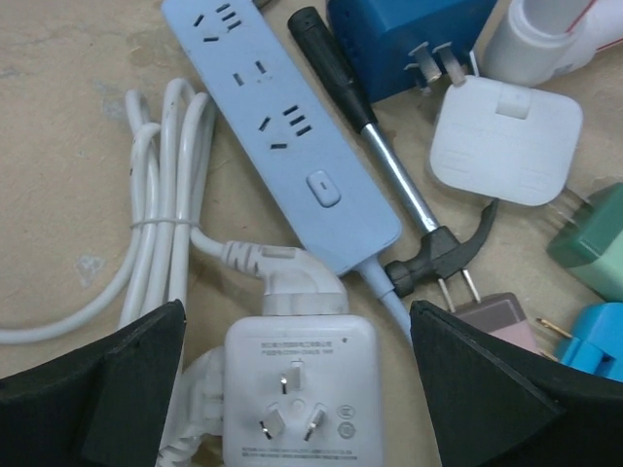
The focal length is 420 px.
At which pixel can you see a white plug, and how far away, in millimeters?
(295, 280), 164 millimeters

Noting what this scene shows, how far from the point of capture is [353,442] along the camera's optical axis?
14.0cm

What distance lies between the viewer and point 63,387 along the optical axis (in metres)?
0.073

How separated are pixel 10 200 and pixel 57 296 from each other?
0.063 m

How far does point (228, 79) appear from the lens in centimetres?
20.9

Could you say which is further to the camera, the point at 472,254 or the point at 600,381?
the point at 472,254

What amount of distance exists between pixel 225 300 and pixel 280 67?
119mm

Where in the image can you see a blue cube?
[409,40]

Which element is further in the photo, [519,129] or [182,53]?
[182,53]

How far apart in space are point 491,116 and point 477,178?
1.19 inches

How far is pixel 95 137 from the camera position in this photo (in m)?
0.236

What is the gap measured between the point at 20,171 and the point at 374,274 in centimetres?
20.4

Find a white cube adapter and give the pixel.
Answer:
(303, 390)

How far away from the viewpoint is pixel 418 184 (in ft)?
0.730

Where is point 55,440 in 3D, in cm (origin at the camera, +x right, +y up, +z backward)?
(-4.3, -3.5, -6.9)

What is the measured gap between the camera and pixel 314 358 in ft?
0.482

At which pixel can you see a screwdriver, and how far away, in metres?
(370,136), 0.217 metres

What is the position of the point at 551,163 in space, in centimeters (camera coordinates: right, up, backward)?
(11.3, 3.3, -20.0)

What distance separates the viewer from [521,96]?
202 mm

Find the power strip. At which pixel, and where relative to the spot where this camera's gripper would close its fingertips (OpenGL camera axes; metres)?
(272, 108), offset (-0.014, 0.089, -0.057)

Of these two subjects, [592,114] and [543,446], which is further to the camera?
[592,114]

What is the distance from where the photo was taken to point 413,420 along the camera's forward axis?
19.8 centimetres
